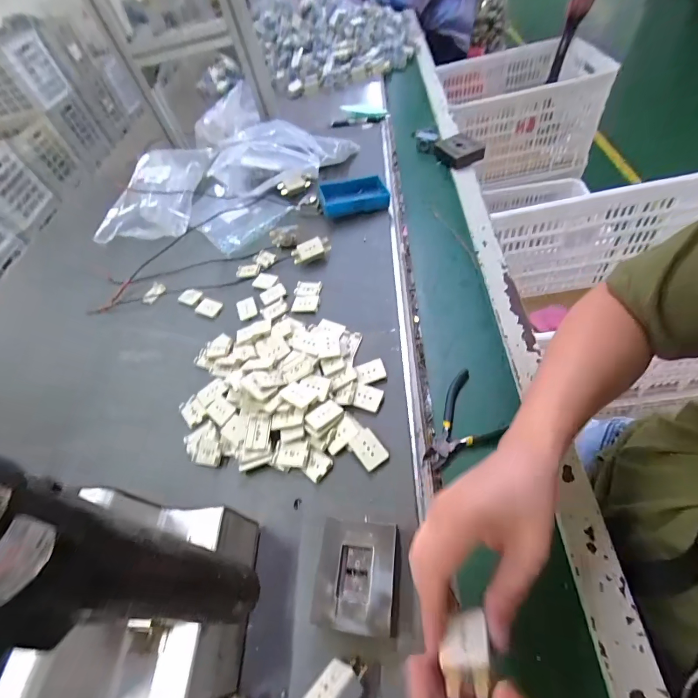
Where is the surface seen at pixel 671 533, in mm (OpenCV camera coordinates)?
(267, 153, 307)

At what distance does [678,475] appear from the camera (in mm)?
321

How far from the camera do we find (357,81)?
1029 millimetres

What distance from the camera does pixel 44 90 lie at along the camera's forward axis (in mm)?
1784

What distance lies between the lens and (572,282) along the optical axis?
99.2 cm

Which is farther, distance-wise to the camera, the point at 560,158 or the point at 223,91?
the point at 560,158

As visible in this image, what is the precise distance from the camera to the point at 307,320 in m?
0.514

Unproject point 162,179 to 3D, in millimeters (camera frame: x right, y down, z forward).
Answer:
(-357, -324, 707)

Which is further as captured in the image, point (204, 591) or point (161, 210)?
point (161, 210)

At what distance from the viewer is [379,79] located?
39.33 inches

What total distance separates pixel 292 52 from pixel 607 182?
2070 mm

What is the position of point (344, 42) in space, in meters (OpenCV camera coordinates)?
(-0.013, -0.873, 1.055)

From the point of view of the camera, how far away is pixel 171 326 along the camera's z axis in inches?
22.03

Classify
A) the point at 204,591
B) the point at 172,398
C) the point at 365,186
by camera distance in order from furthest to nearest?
the point at 365,186 → the point at 172,398 → the point at 204,591

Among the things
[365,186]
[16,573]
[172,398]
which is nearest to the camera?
[16,573]

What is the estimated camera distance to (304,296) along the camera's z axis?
53.6cm

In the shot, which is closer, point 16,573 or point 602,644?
point 16,573

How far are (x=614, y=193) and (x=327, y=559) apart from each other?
92.3cm

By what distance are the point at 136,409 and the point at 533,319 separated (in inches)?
35.84

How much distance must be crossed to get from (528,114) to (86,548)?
1.584m

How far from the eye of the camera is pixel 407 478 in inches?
14.70

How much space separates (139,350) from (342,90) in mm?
888

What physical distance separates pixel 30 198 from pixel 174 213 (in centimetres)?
163.7
